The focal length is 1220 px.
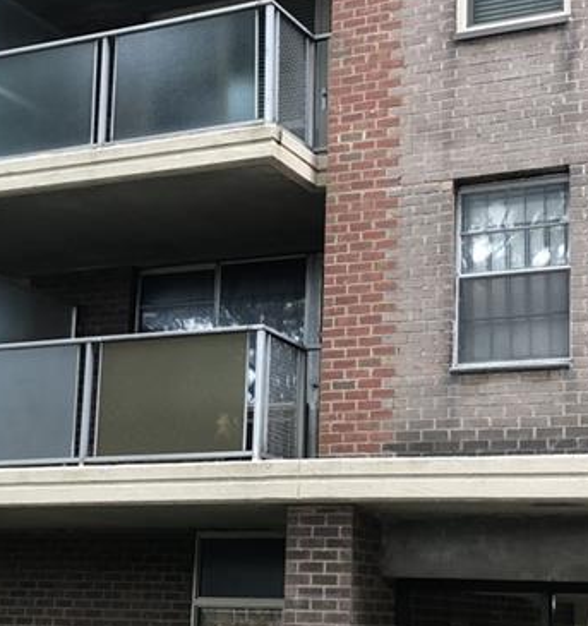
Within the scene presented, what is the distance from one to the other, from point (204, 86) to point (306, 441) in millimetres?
3133

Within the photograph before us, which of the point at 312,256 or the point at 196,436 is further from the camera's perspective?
the point at 312,256

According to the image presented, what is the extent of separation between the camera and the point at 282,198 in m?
10.6

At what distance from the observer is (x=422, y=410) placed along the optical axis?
924 cm

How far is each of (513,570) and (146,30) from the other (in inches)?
223

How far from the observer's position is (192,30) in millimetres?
10754

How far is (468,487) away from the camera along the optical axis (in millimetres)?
8490

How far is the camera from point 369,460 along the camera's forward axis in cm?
884

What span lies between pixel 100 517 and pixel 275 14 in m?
4.62

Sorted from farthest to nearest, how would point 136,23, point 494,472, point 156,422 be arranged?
point 136,23 → point 156,422 → point 494,472

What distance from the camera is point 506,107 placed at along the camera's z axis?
9510 mm

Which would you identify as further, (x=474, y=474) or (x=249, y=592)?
(x=249, y=592)

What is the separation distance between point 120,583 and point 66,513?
1352 millimetres

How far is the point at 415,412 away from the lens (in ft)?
30.4

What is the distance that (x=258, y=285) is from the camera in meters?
11.9

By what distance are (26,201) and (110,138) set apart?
3.31ft

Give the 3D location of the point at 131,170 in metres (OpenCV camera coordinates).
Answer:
(-1.35, -1.18, 10.28)

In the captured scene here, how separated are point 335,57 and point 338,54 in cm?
4

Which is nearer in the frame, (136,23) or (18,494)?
(18,494)

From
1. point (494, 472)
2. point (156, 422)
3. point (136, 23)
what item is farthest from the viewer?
point (136, 23)

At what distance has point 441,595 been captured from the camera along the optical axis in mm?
9508

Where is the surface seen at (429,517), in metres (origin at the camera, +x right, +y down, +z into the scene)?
(1.04, 1.56, 9.21)

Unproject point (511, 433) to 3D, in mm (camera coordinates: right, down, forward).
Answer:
(1603, 884, 8894)
